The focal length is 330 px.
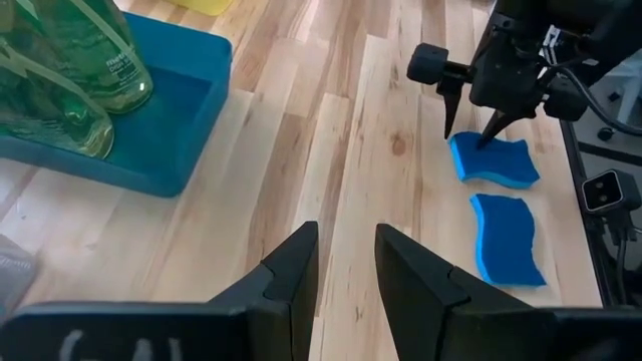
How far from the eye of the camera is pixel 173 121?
38.2 cm

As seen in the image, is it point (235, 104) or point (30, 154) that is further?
point (235, 104)

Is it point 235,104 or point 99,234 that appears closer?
point 99,234

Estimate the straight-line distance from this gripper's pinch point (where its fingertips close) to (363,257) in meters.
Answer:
0.244

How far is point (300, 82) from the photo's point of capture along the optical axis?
17.43 inches

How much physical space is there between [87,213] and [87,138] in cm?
7.3

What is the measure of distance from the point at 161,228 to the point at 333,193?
18.4 centimetres

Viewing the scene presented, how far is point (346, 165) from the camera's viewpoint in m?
0.394

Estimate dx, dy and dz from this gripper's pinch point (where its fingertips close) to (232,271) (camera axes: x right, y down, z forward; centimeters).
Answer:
(-9.9, 6.6, 20.7)

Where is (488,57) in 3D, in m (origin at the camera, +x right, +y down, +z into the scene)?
(0.168, -0.128, 0.328)

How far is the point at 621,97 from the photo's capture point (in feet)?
6.140

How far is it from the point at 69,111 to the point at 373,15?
0.453m

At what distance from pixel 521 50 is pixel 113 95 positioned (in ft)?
1.389

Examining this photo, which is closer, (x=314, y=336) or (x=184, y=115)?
(x=314, y=336)

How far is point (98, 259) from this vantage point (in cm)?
30.1

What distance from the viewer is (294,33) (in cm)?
48.7

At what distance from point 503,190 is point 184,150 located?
14.98 inches

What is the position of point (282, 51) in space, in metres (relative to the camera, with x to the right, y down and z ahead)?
(-0.058, -0.189, 0.465)

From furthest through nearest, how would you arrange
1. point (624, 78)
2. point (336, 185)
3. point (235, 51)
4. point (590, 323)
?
point (624, 78)
point (235, 51)
point (336, 185)
point (590, 323)

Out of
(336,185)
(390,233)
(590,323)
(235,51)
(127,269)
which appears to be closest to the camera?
(590,323)

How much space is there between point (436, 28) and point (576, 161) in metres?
0.301

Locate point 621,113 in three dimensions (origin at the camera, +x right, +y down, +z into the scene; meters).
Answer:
(1.679, -0.393, 1.810)

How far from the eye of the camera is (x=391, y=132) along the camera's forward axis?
429 mm

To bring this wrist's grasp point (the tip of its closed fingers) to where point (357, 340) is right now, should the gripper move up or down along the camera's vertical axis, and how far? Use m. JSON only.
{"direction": "down", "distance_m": 0.129}

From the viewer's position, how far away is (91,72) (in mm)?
311

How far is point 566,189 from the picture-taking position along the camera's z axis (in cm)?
43.3

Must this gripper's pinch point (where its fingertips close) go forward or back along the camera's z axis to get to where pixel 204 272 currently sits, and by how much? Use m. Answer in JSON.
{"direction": "forward", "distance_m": 0.202}
